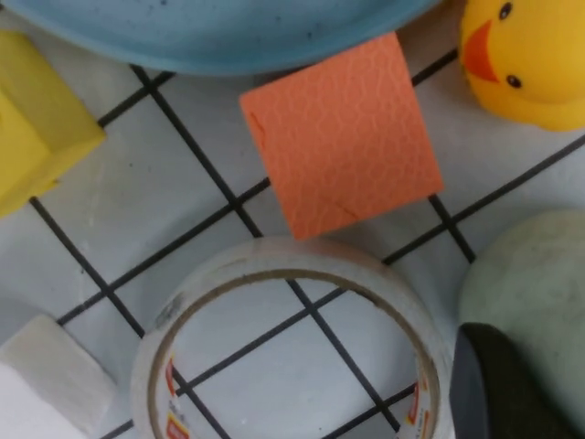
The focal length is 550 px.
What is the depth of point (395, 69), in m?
0.138
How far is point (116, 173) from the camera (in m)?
0.188
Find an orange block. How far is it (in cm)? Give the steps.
Position in the image: (343, 133)
Edge pixels: (266, 169), (420, 110)
Span in pixels = √((420 - 266)² + (169 - 110)²) = 165 px
Actual span ≈ 4.1 cm
Depth = focal length · actual span / span in pixels = 550 · 4.1 / 165 = 13.7 cm
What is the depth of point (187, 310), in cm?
17.0
